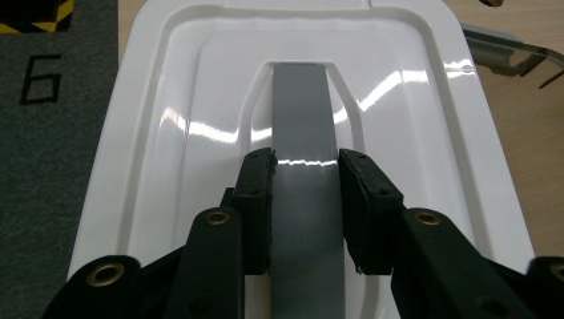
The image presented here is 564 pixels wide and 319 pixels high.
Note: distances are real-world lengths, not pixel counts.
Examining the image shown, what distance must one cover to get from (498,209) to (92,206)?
177 mm

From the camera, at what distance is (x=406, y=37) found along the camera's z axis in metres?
0.191

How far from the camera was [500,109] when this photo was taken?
0.873ft

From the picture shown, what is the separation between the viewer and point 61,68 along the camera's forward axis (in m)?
1.029

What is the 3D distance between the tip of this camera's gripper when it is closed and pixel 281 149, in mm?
16

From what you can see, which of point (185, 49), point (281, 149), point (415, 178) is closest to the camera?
point (281, 149)

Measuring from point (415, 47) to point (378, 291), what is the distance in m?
0.158

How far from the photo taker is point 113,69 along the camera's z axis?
105.2 cm

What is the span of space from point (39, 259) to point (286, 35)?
98.4 cm

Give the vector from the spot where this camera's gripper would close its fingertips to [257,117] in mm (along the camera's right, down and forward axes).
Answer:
(-23, -30, 38)

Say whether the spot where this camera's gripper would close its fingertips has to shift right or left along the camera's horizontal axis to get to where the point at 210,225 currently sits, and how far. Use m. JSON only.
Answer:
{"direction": "left", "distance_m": 0.027}

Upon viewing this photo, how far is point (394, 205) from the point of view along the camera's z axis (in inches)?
2.94

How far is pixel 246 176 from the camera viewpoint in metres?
0.086

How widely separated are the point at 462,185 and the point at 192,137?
0.455ft

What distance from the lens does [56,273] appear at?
789 millimetres

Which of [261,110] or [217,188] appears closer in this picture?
[217,188]

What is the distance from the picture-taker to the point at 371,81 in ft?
0.563

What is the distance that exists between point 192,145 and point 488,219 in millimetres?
141

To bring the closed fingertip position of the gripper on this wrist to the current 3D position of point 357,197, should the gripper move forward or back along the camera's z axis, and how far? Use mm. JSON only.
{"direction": "back", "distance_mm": 30}

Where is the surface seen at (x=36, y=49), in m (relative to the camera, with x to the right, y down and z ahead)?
(-0.897, -0.402, 1.047)

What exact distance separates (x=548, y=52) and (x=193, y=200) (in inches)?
11.34

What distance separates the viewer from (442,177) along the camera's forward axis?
15.0 centimetres

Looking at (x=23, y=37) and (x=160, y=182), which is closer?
(x=160, y=182)

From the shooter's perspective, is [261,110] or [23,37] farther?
[23,37]

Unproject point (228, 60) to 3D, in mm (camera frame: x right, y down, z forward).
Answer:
(-32, -59, 170)

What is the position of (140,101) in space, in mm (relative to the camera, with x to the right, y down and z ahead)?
(-70, -29, 143)

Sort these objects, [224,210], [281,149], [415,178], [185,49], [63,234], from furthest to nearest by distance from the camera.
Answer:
[63,234], [185,49], [415,178], [281,149], [224,210]
